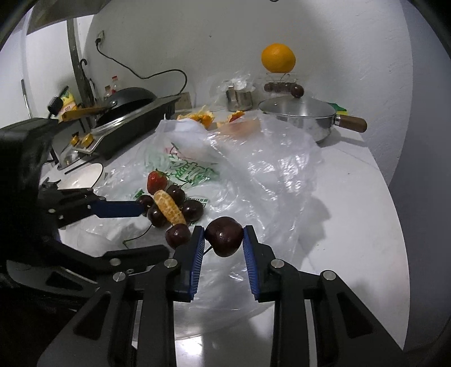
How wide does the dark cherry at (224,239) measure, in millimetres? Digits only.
25
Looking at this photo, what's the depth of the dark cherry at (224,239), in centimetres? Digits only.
11.0
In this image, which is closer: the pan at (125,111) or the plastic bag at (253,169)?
plastic bag
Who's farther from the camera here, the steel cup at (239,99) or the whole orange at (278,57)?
steel cup
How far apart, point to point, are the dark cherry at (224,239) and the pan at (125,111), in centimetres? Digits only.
59.2
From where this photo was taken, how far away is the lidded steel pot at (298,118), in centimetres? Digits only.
26.7
